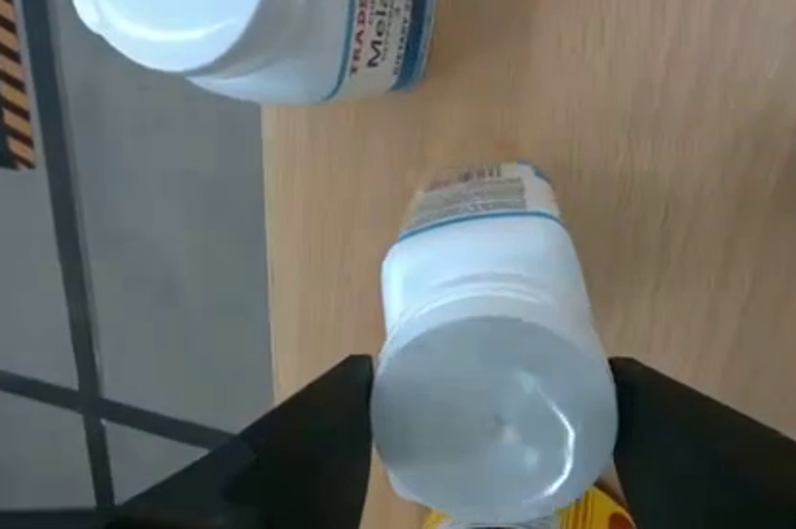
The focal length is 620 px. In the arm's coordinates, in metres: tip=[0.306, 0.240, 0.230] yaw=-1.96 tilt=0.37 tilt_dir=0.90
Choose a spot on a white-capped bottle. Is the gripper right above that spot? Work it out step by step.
White-capped bottle: at (491, 374)
Spot straight below the gripper: (492, 382)
Gap right in the picture ≈ 0.004 m
Gap up in the picture ≈ 0.008 m
Picture right, in the arm's axes = (cos(yaw), sin(yaw)) = (cos(-1.96), sin(-1.96)) = (-0.379, -0.925)
Picture up, in the arm's axes = (-sin(yaw), cos(yaw)) = (0.925, -0.379)
Move = gap right × picture right + gap up × picture up = 0.004 × (-0.379, -0.925) + 0.008 × (0.925, -0.379) = (0.006, -0.007) m
Target = tip + move = (0.306, 0.240) + (0.006, -0.007) = (0.312, 0.233) m
Distance to move = √(0.006² + (-0.007)²) = 0.009 m
Lined up (within 0.02 m)? 0.009 < 0.02, so yes
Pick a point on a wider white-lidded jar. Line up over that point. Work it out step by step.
Wider white-lidded jar: at (261, 0)
Spot straight below the gripper: (492, 382)
Gap right in the picture ≈ -0.033 m
Gap up in the picture ≈ 0.062 m
Picture right, in the arm's axes = (cos(yaw), sin(yaw)) = (cos(-1.96), sin(-1.96)) = (-0.379, -0.925)
Picture up, in the arm's axes = (-sin(yaw), cos(yaw)) = (0.925, -0.379)
Move = gap right × picture right + gap up × picture up = -0.033 × (-0.379, -0.925) + 0.062 × (0.925, -0.379) = (0.070, 0.007) m
Target = tip + move = (0.306, 0.240) + (0.070, 0.007) = (0.376, 0.247) m
Distance to move = √(0.070² + 0.007²) = 0.070 m
Lined up before the move (within 0.02 m)? 0.070 ≥ 0.02, so no
